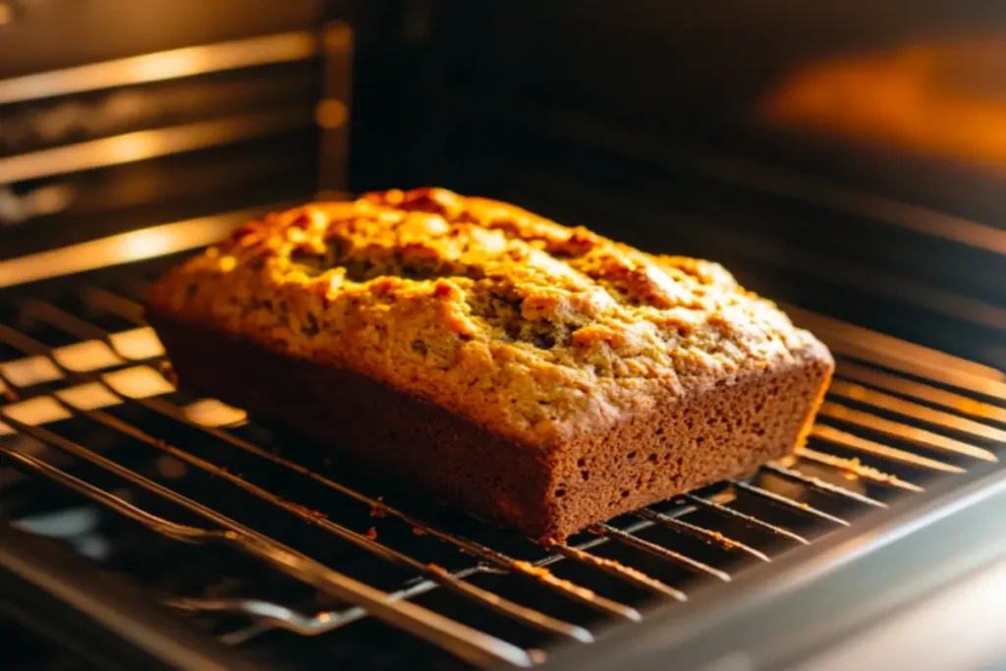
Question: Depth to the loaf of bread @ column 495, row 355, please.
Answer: Its depth is about 66.9 centimeters.

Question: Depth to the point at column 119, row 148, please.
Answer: Its depth is about 88.6 centimeters.

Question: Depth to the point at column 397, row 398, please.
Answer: Its depth is about 68.8 centimeters.

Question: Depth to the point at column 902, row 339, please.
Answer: Its depth is about 84.0 centimeters.

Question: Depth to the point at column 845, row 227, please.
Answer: Its depth is about 86.0 centimeters.

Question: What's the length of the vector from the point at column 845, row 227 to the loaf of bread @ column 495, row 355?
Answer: About 23.9 centimeters.

